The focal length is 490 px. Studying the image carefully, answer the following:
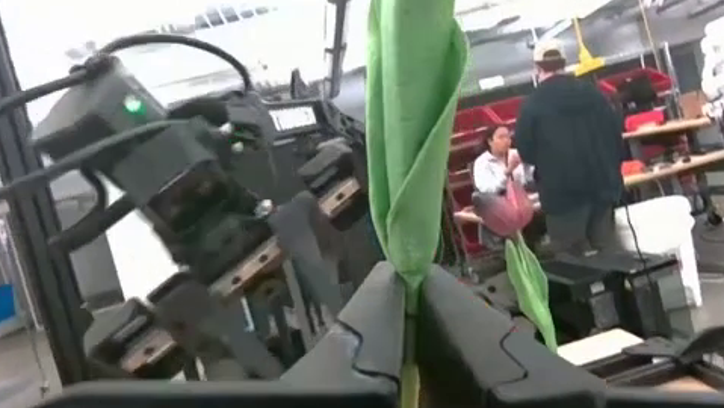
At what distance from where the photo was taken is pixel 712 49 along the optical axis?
2.955m

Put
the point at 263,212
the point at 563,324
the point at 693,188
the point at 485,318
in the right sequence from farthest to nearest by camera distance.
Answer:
the point at 693,188, the point at 563,324, the point at 263,212, the point at 485,318

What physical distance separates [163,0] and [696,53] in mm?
4802

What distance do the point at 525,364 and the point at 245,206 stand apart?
0.241 meters

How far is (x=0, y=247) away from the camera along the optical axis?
12.045 feet

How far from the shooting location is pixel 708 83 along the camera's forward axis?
9.872 ft

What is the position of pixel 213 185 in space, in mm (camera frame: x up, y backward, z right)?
(11, -273, -82)

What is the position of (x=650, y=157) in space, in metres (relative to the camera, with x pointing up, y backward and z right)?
(0.337, -3.530, 2.117)

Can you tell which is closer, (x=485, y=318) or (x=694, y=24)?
(x=485, y=318)

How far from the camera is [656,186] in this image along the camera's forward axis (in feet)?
10.776

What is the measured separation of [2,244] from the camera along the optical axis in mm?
3677

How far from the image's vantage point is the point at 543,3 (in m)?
4.687

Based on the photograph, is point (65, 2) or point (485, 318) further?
point (65, 2)

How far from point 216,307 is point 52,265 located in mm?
409

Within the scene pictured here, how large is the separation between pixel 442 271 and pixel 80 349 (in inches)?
23.30

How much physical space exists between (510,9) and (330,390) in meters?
5.194

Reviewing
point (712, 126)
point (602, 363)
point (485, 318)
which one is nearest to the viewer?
point (485, 318)

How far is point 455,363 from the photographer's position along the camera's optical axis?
0.236 ft

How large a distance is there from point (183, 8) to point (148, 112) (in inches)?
154.87

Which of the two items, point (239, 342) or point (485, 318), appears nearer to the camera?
point (485, 318)

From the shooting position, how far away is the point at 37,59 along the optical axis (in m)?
3.764

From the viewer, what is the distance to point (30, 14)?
3.451 metres

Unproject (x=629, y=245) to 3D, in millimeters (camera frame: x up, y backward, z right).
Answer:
(-222, -2578, 1426)
